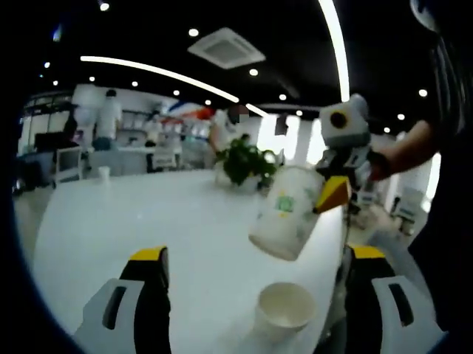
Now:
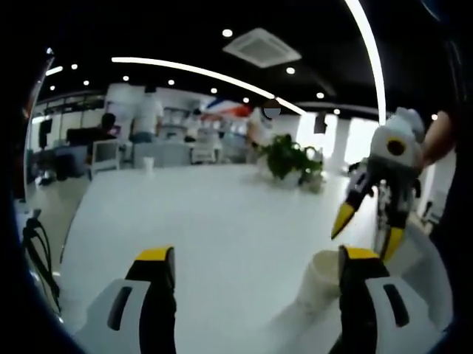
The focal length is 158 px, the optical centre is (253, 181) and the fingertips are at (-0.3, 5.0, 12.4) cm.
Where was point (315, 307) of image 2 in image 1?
[275, 336]
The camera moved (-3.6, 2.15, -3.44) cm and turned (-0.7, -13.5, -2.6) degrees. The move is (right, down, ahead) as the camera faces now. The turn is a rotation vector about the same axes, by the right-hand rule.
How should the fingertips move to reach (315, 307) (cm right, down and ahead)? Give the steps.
Same point in image 1: (275, 336)
Lens distortion: too large to triangulate
Depth: about 17.7 cm
Right of the camera: about 9.9 cm
Down from the camera: about 20.1 cm
From the fingertips = (right, down, depth) - fingertips = (9.9, 20.1, 17.7) - (-0.3, 5.0, 12.4) = (10.2, 15.1, 5.3) cm
Between the fingers? no
